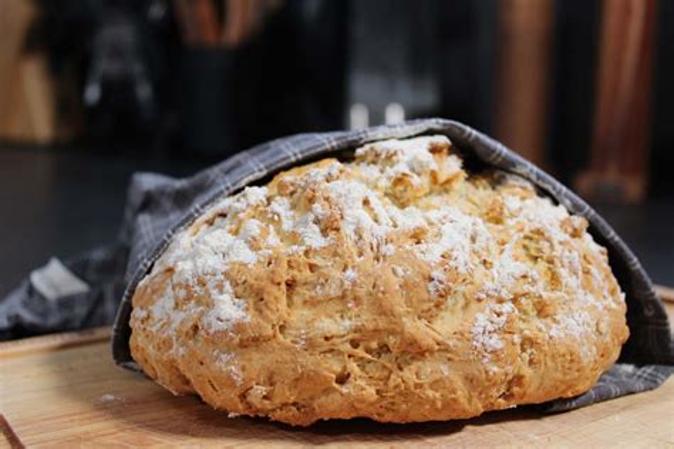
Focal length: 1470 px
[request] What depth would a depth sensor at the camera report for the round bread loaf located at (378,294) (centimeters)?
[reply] 65.3
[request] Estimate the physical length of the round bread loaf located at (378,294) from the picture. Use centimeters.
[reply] 22.0
